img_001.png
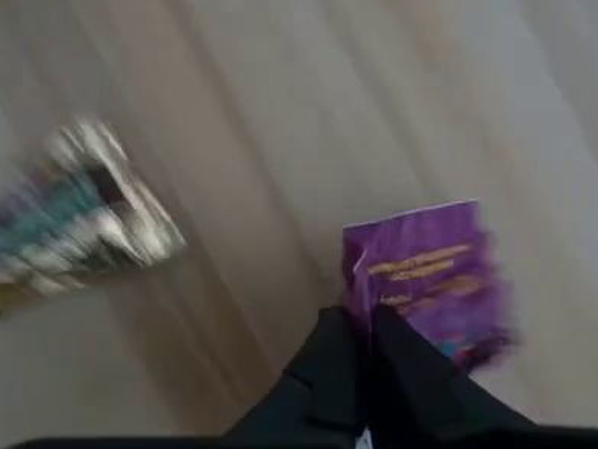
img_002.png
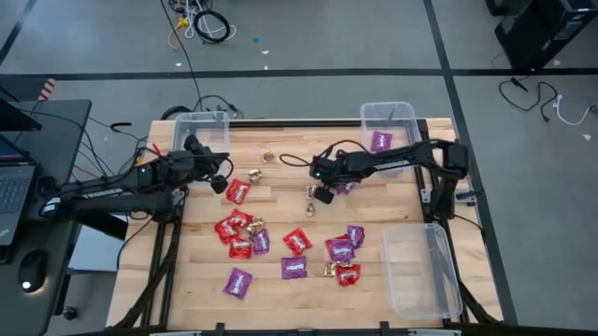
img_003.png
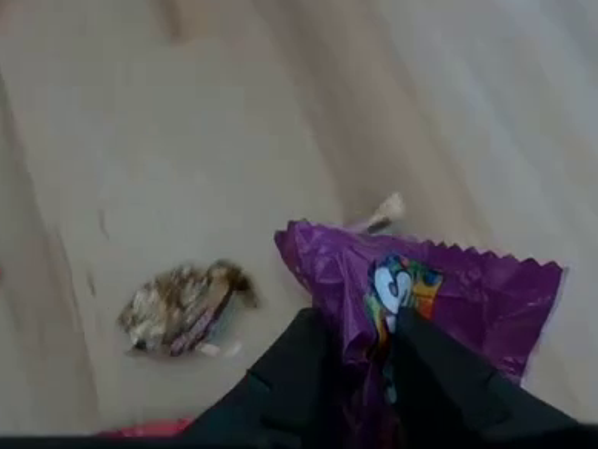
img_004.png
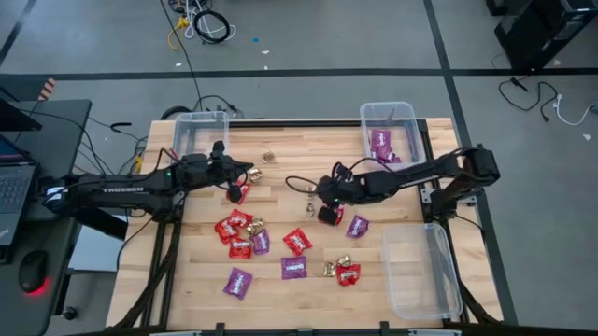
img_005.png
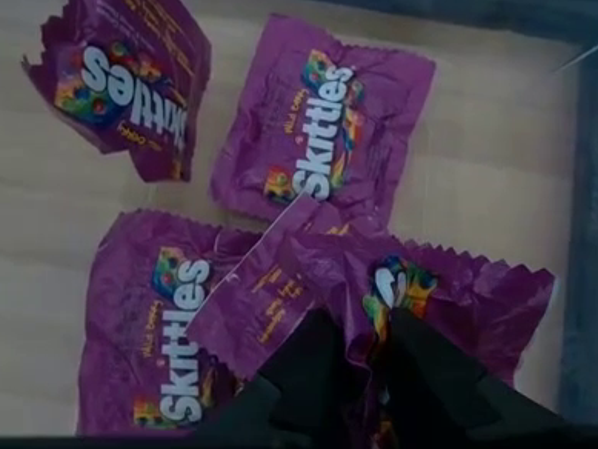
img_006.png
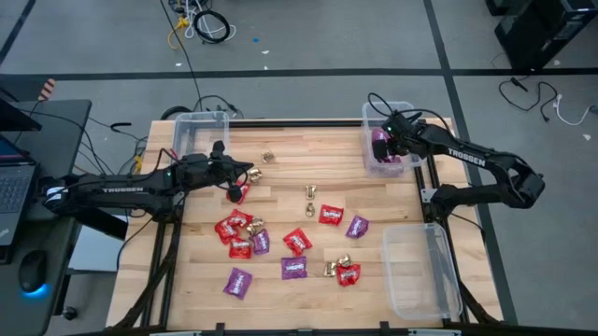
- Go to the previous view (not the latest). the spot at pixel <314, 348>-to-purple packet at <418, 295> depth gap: 2.5cm
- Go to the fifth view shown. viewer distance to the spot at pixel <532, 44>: 22.1cm
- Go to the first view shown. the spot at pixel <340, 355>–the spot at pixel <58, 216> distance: 7.4cm
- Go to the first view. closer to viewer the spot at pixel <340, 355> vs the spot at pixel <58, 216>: the spot at pixel <340, 355>
